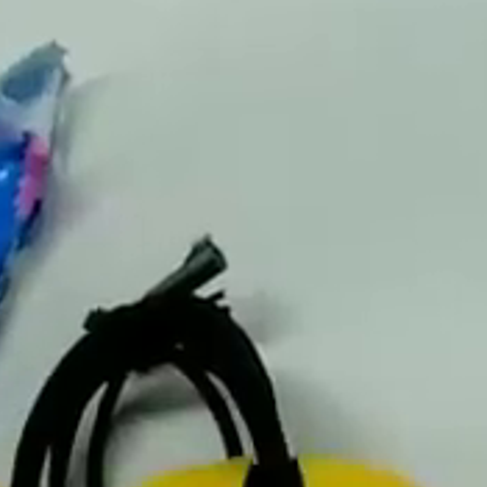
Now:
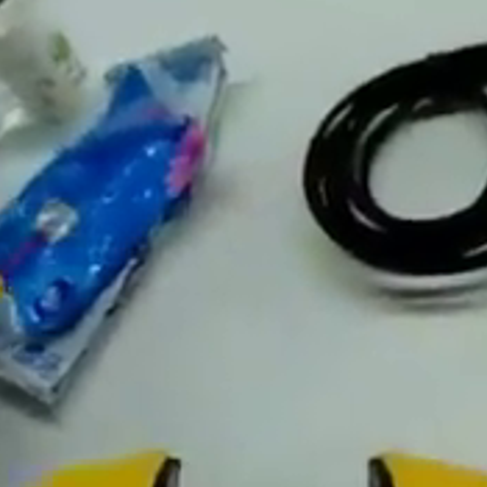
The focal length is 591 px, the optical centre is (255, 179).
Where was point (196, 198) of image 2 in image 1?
[50, 214]
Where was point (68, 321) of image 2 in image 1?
out of view
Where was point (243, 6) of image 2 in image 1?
[99, 6]
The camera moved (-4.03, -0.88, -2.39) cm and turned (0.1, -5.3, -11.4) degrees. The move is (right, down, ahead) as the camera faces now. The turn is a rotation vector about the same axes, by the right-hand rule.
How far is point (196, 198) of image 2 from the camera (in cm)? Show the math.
Match in image 1: (50, 214)
Lens distortion: too large to triangulate
Estimated depth ≈ 28.7 cm
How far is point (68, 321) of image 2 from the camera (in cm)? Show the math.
Match in image 1: out of view, so can't triangulate
Estimated depth ≈ 24.9 cm
